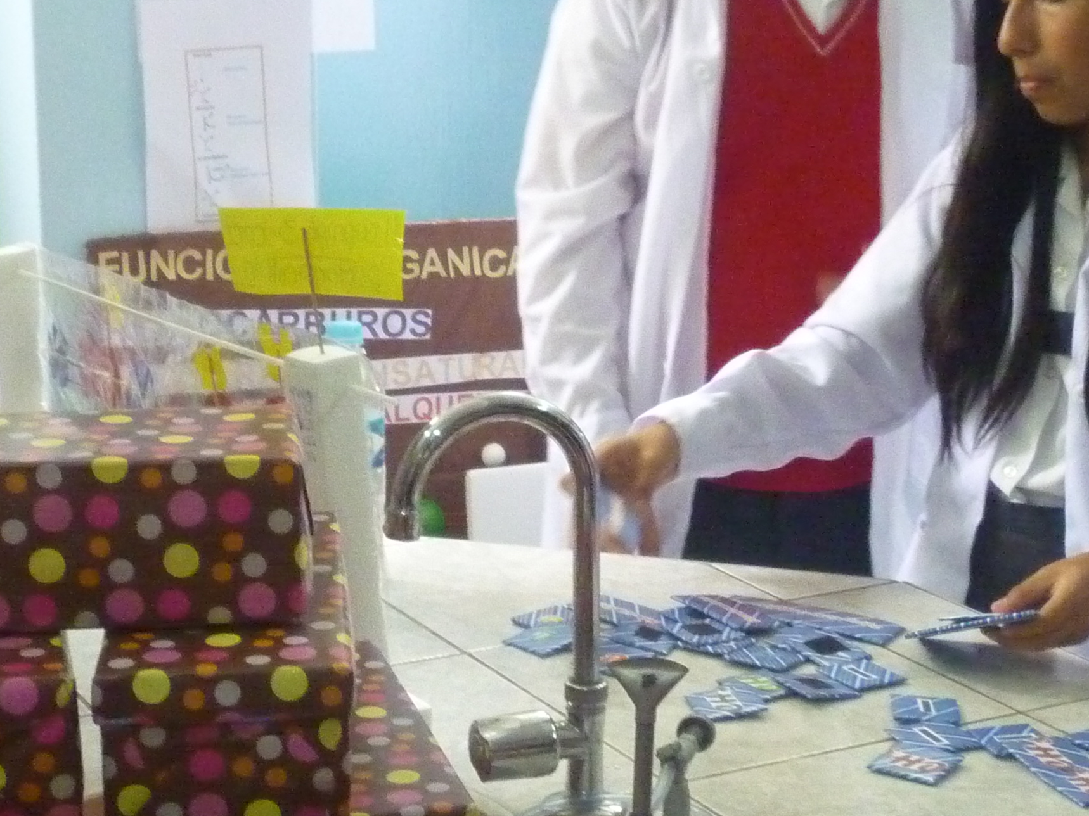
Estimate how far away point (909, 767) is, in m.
1.454
